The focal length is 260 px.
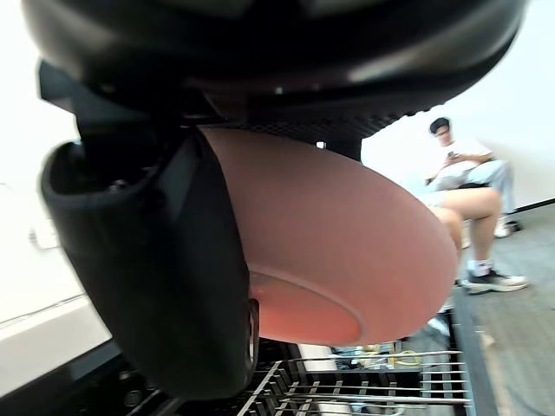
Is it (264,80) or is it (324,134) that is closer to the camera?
(264,80)

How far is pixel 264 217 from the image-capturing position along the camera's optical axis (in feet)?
0.253

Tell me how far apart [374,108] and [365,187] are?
3.1 centimetres

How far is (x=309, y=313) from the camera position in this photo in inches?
4.97

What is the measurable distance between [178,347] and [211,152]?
0.047 metres

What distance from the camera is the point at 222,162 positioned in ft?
0.248

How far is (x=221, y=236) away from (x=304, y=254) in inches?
1.16

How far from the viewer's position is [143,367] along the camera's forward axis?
2.59 inches

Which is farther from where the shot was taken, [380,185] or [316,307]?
[316,307]

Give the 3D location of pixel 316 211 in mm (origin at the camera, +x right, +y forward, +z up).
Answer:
(11, 78, 0)

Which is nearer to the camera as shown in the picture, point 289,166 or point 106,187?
point 106,187

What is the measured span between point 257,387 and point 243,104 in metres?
0.528

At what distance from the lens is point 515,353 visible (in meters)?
0.949

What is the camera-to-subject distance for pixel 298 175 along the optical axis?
0.258 ft

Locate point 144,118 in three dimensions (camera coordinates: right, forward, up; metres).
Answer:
(-0.026, 0.050, 0.018)

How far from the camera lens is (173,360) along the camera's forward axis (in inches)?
2.54

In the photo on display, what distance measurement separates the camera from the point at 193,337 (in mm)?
62

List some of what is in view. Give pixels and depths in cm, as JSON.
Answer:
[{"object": "pink dish", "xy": [339, 251], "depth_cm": 8.2}]
